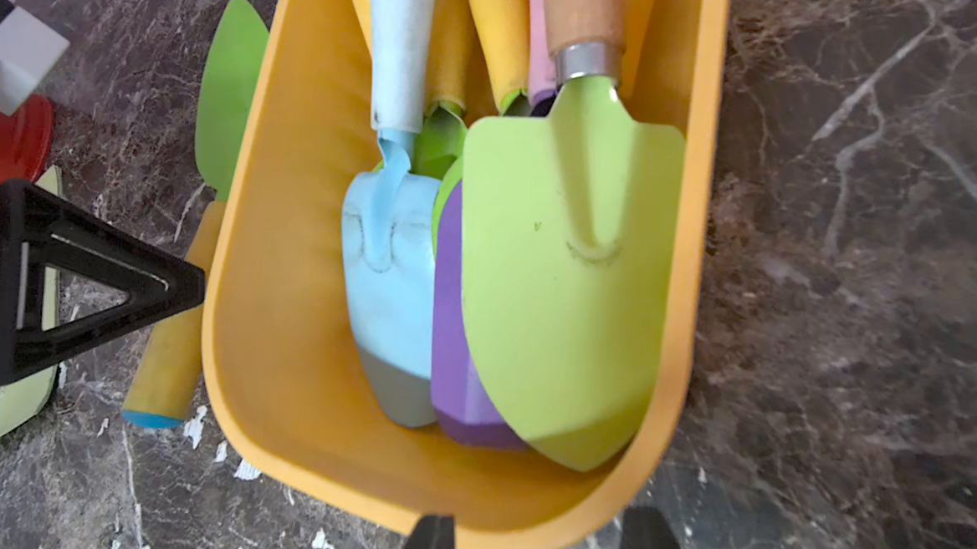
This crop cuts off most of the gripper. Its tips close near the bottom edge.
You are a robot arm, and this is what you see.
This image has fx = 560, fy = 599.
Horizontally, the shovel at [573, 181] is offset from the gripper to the right.
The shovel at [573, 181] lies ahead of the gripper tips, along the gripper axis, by 8.1 cm.
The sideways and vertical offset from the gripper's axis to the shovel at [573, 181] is 1.2 cm to the right and 2.9 cm up.
